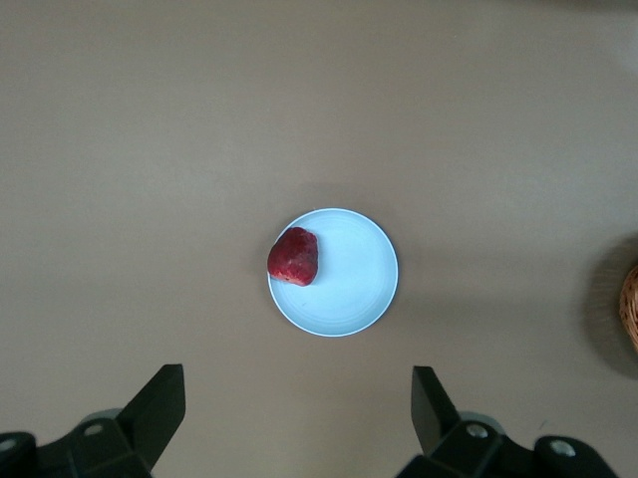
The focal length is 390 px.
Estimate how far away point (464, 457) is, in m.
0.094
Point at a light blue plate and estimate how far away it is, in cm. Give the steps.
Pixel: (353, 288)
Opposite edges: (314, 334), (356, 212)
Size in the image = sqrt((356 - 314)^2 + (334 - 212)^2) = 129 px
Physical size: about 19.9 cm
Distance from the camera = focal length * physical size / size in the image = 390 * 19.9 / 129 = 60.2 cm
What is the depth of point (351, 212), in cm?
59.0
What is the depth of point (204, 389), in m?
0.630
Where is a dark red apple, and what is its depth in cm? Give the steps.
Pixel: (293, 256)
Opposite edges: (288, 281), (302, 228)
Size in the image = sqrt((302 - 288)^2 + (281 - 228)^2) = 55 px
Physical size: about 8.0 cm
Distance from the camera = focal length * physical size / size in the image = 390 * 8.0 / 55 = 56.7 cm
